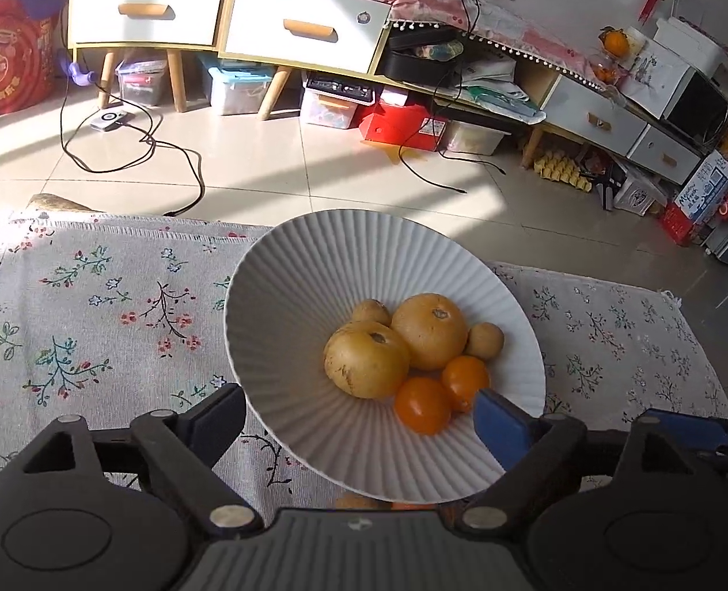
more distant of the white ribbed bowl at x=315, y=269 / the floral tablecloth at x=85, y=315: the white ribbed bowl
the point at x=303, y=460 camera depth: 0.180 meters
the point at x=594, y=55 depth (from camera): 1.152 meters
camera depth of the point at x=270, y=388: 0.208 meters
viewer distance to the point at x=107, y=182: 0.727 meters
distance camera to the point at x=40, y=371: 0.189 meters
